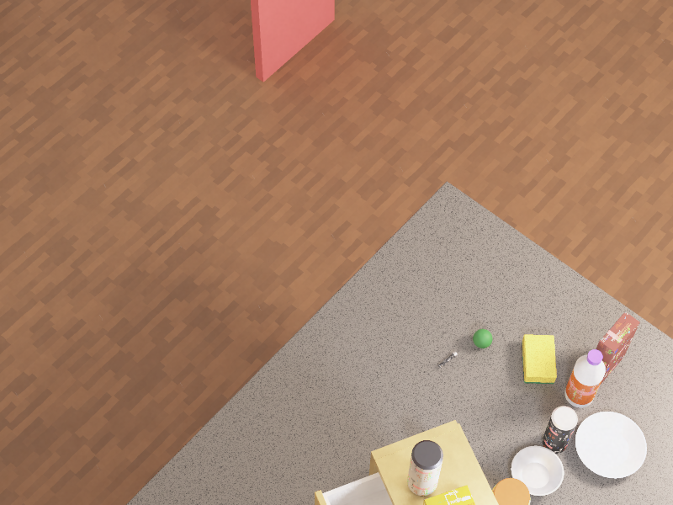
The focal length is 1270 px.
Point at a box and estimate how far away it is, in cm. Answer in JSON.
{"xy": [617, 342], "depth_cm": 260.6}
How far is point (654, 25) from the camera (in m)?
4.108
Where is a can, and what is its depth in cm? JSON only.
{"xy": [425, 467], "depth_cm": 210.9}
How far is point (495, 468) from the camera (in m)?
2.643
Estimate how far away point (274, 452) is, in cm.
265.7
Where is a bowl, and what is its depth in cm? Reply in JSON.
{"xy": [537, 470], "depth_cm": 263.8}
